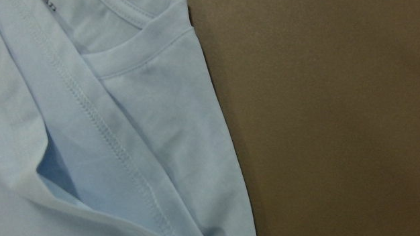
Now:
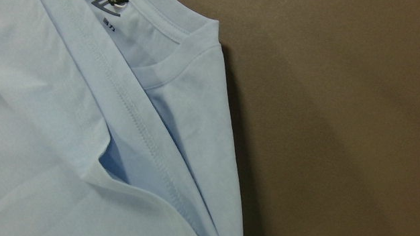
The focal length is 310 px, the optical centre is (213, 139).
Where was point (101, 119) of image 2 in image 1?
[38, 116]
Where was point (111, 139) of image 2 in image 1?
[50, 142]
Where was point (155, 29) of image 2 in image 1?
[108, 10]
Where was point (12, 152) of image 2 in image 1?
out of view
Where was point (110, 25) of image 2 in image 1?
[50, 3]
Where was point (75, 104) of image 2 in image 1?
[7, 98]
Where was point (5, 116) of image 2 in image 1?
out of view
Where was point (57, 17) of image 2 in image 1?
out of view
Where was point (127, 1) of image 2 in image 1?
out of view
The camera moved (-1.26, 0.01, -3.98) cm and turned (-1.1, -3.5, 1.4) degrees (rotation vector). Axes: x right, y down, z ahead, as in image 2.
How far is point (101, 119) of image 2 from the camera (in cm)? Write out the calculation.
In image 1: (38, 116)
Lens distortion: small
Without the rotation = (38, 116) rotated by (1.1, 3.5, -1.4) degrees = (61, 115)
Parallax in x = 61 - 101 = -40 px
Pixels from centre = 61 - 213 = -152 px
Depth = (focal length · move right - pixels from centre · move ahead) / parallax = (310 · (-1.26) - (-152) · (-3.98)) / (-40) = (-390.6 - 604.96) / (-40) = -995.56 / (-40) = 24.9 cm
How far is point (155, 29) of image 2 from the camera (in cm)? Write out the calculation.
In image 1: (108, 10)
Lens distortion: small
Without the rotation = (108, 10) rotated by (1.1, 3.5, -1.4) degrees = (125, 8)
Parallax in x = 125 - 155 = -30 px
Pixels from centre = 125 - 213 = -88 px
Depth = (focal length · move right - pixels from centre · move ahead) / parallax = (310 · (-1.26) - (-88) · (-3.98)) / (-30) = (-390.6 - 350.24) / (-30) = -740.84 / (-30) = 24.7 cm
